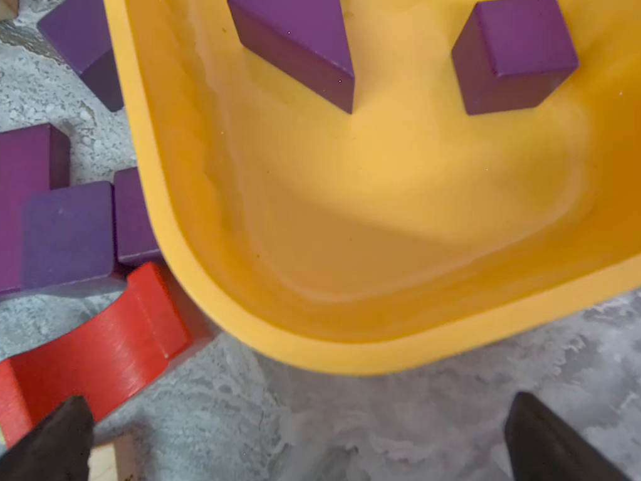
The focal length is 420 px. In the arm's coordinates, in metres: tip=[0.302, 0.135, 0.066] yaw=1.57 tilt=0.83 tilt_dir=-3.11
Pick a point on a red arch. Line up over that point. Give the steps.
Red arch: at (93, 362)
Spot straight below the gripper: (300, 396)
Gap right in the picture: about -0.069 m
Gap up in the picture: about 0.010 m
Picture right, in the arm's axes = (cos(yaw), sin(yaw)) = (cos(1.57), sin(1.57)) = (0.001, 1.000)
Picture up, in the arm's axes = (-sin(yaw), cos(yaw)) = (-1.000, 0.001)
Move = gap right * picture right + gap up * picture up = -0.069 * (0.001, 1.000) + 0.010 * (-1.000, 0.001) = (-0.010, -0.069) m
New position = tip + move = (0.302, 0.135) + (-0.010, -0.069) = (0.292, 0.066) m
Length of the move = sqrt((-0.010)^2 + (-0.069)^2) = 0.070 m
Lined up already (within 0.02 m)? 0.070 >= 0.02, so no
